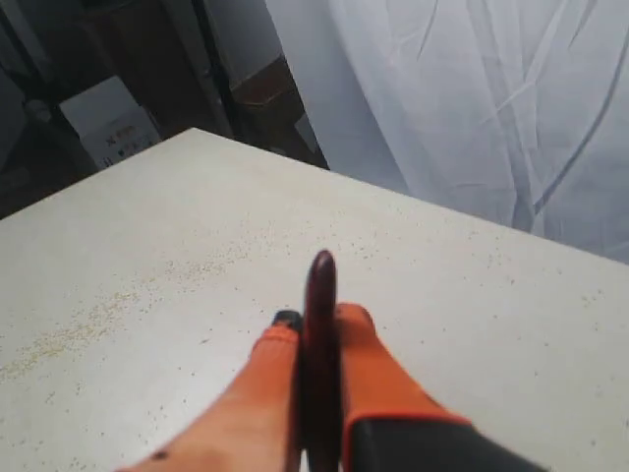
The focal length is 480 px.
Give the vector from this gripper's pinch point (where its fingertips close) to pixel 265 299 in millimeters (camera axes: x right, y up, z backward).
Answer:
(-40, -36, -278)

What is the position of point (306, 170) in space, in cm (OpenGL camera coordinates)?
(-0.8, 5.4, -58.8)

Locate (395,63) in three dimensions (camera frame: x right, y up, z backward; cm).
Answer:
(9.9, 18.3, -58.6)

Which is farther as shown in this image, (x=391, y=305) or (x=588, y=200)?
(x=588, y=200)

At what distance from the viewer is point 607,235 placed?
1.559 feet

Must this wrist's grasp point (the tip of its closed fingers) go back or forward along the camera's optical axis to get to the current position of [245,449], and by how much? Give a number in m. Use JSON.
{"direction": "back", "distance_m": 0.057}

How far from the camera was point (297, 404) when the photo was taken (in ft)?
0.249

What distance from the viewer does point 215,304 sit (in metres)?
0.412

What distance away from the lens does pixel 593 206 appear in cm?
47.2

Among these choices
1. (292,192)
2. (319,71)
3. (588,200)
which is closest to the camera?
(588,200)

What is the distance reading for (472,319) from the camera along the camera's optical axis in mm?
322

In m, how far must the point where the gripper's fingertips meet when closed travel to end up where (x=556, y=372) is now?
0.210

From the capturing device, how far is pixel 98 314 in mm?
447

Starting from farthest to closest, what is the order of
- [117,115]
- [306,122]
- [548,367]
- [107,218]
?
[117,115] → [306,122] → [107,218] → [548,367]

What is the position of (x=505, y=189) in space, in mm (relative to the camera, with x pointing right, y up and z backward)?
(218, 29, -550)

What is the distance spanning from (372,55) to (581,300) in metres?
0.427

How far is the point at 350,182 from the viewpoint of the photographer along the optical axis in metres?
0.531

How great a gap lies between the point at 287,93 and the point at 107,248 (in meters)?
0.445

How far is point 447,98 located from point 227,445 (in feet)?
1.760

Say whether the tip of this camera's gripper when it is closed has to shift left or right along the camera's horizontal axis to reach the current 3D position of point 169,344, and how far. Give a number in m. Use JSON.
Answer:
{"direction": "left", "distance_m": 0.115}

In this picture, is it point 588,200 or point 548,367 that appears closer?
point 548,367

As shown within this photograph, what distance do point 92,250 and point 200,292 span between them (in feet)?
0.669

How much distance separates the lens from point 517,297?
1.074 ft

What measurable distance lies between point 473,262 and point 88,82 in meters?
1.629

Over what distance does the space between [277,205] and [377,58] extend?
0.244 meters

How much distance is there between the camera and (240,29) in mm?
1314
